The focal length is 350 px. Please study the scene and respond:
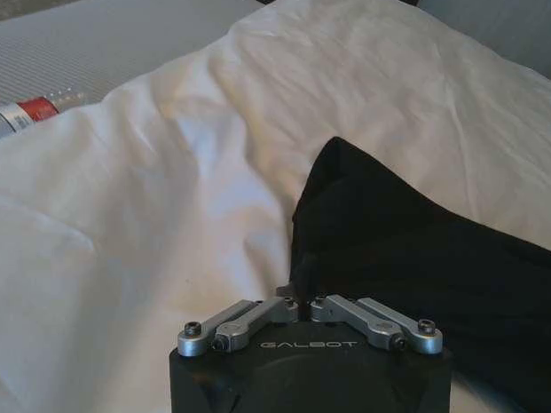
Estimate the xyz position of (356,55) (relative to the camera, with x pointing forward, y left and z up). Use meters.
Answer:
(0.650, -0.149, 0.279)

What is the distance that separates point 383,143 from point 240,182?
217 millimetres

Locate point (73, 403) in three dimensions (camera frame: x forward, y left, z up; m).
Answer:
(0.152, 0.088, -0.086)

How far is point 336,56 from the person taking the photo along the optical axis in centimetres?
59.7

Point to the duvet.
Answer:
(172, 189)

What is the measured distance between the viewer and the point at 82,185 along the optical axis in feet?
0.703

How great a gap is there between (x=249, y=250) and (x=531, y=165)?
0.521 metres

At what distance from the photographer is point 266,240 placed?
26.1cm

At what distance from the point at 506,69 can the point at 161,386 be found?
1258mm

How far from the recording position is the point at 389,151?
0.420m

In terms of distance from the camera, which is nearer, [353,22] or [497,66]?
[353,22]

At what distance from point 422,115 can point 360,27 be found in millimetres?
385

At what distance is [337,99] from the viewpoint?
0.464 meters

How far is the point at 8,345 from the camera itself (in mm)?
148

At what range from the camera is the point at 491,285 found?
28.3 centimetres

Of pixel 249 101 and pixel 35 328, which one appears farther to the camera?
pixel 249 101

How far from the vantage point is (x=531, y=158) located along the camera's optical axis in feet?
1.864

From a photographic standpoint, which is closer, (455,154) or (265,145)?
(265,145)
